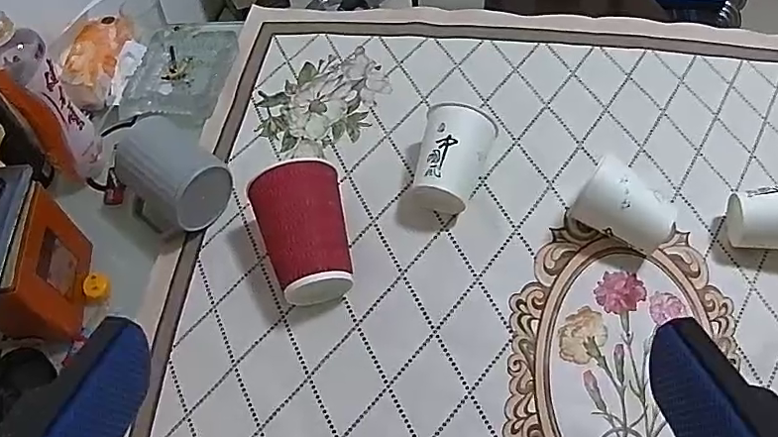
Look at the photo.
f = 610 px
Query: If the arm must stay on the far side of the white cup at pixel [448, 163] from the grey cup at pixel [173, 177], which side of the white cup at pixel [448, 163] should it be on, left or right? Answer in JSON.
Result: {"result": "right"}
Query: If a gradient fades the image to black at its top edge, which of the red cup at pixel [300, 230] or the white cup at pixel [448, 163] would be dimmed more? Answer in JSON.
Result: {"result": "the white cup"}
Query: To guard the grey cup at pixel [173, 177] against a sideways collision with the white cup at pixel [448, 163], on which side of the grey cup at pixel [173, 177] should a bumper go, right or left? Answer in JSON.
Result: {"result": "right"}
